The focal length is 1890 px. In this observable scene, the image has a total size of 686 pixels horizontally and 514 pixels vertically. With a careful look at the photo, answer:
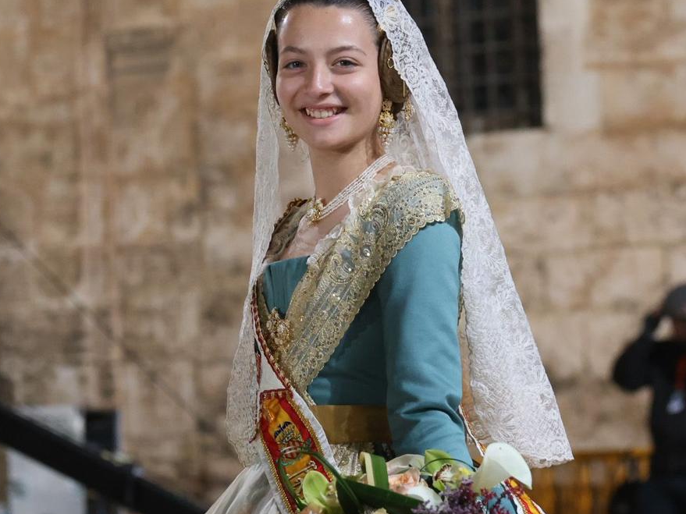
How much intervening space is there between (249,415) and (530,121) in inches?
277

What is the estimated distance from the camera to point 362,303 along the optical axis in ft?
9.07

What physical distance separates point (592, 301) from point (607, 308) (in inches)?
3.3

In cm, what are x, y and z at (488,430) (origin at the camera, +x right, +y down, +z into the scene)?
(23, 27, 296)

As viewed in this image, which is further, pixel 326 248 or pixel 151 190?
pixel 151 190

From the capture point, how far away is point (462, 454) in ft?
8.54

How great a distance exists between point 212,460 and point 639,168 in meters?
2.74

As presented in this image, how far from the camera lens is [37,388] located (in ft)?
34.8

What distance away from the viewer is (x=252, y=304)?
2.93 metres

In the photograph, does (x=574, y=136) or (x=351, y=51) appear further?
(x=574, y=136)

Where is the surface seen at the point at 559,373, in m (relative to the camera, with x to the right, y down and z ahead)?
(1.09, 0.59, 9.50)

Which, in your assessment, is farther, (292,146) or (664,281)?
(664,281)

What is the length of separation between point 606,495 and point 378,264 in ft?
21.2

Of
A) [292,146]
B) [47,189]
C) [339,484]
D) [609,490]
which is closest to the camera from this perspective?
[339,484]

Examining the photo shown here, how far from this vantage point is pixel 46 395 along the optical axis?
10.6m

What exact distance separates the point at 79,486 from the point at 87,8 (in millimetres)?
2772

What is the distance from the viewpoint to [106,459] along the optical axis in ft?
22.8

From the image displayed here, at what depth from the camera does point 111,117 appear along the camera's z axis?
34.4 feet

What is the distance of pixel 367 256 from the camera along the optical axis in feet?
9.04

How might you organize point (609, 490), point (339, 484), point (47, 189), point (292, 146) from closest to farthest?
point (339, 484) → point (292, 146) → point (609, 490) → point (47, 189)

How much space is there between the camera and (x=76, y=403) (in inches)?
413

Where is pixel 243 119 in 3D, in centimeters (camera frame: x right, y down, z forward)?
(-53, -73, 1012)

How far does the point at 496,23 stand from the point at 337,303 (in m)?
7.51
